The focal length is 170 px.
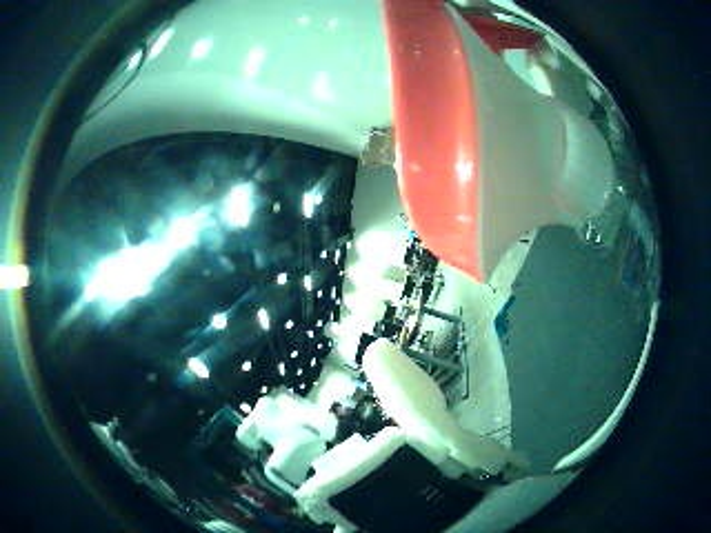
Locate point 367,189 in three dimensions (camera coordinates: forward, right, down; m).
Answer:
(4.981, 0.371, -2.246)

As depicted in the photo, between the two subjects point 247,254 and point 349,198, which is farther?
point 349,198

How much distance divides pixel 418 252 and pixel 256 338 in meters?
4.792

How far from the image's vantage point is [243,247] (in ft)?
8.941

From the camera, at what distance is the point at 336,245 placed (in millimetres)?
5268

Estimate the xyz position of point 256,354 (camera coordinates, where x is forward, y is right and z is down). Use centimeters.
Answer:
(352.1, -249.6, 232.5)

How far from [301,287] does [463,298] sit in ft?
12.499

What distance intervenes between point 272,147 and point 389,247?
12.933 feet

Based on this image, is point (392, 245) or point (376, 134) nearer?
point (376, 134)

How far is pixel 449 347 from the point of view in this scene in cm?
202.8

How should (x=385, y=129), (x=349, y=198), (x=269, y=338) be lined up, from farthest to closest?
(x=349, y=198) → (x=269, y=338) → (x=385, y=129)

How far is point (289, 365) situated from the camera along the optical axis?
15.593 ft

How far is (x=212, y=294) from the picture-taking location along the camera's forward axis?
7.740 feet

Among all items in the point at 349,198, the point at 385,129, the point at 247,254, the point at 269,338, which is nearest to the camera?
the point at 385,129

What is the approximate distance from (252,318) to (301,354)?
2.676 meters

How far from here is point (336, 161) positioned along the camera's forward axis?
161.04 inches

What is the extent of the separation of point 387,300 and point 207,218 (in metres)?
5.011

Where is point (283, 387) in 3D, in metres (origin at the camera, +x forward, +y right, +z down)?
(4.574, -2.452, 4.253)

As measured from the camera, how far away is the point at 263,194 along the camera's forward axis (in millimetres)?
2748

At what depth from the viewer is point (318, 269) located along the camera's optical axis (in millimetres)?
4807

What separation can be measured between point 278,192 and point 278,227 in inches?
28.78

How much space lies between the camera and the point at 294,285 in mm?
4200

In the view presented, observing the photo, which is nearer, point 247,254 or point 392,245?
point 247,254
